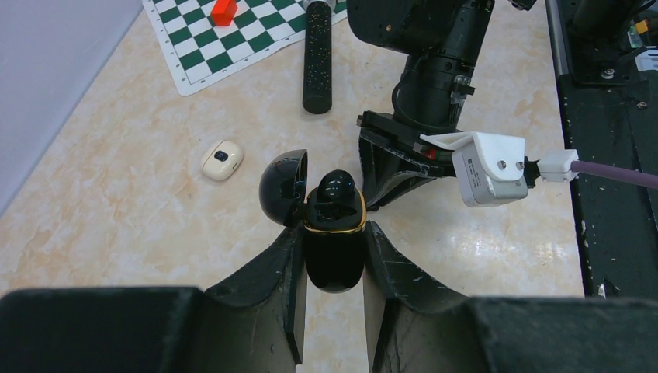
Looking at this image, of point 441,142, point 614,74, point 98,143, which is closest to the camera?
point 441,142

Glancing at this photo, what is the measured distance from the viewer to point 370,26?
218mm

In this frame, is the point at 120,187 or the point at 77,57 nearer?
the point at 120,187

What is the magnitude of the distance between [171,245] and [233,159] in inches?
4.91

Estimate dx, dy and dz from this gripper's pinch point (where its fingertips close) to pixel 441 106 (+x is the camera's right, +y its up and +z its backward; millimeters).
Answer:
(86, 84, -120)

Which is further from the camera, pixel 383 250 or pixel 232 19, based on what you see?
pixel 232 19

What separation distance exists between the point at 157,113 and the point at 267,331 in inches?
20.72

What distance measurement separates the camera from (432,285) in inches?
3.13

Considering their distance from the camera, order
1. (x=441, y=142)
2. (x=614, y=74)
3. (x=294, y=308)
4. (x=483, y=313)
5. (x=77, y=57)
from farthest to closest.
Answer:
(x=77, y=57)
(x=614, y=74)
(x=441, y=142)
(x=294, y=308)
(x=483, y=313)

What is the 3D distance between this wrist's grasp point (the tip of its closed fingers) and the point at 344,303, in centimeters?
21.1

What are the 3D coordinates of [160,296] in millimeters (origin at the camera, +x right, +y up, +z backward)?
(-18, -11, -34)

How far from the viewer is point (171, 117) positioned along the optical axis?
0.49m

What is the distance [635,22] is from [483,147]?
446 mm

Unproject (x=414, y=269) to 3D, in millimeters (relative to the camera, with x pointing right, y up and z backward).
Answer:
(22, -23, -92)

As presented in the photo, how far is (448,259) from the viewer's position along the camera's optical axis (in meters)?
0.34

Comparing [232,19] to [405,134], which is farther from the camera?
[232,19]

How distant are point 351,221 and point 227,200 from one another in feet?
1.08

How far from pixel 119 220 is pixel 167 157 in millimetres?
100

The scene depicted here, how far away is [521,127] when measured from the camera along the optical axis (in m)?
0.40

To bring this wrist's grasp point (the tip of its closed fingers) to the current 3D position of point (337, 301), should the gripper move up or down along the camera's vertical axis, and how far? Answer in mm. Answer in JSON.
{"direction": "down", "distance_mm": 97}

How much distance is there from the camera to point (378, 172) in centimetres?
32.7

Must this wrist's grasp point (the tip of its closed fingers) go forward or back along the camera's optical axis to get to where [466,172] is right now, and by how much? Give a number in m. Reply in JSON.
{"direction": "forward", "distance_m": 0.071}

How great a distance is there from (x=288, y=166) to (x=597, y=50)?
487mm

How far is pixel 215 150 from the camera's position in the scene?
421 millimetres

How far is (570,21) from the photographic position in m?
0.45

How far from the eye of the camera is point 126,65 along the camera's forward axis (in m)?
0.57

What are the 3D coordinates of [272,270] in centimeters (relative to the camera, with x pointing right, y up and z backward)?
(-1.6, -2.2, -8.9)
